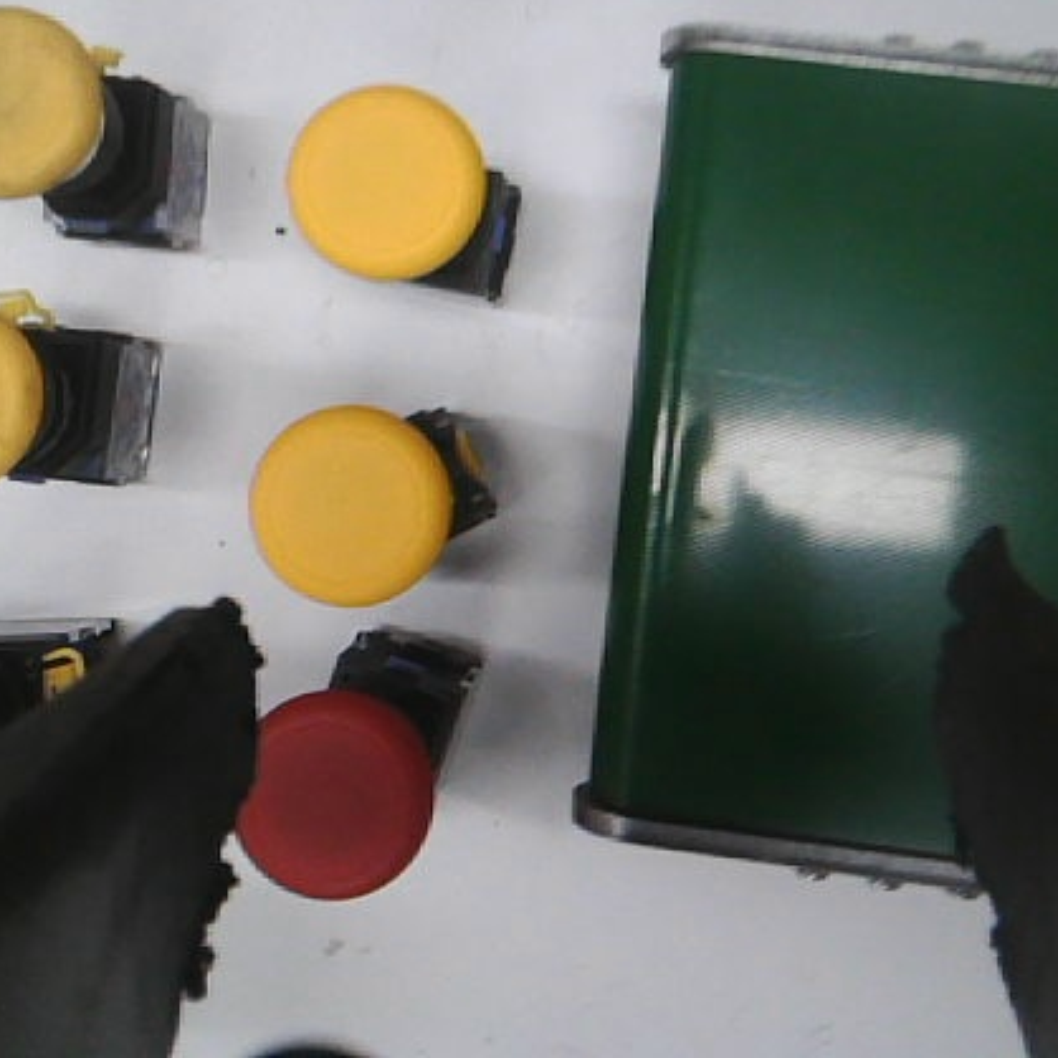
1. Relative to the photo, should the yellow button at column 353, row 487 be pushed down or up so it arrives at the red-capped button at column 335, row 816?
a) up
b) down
b
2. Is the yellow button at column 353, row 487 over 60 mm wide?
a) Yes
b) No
b
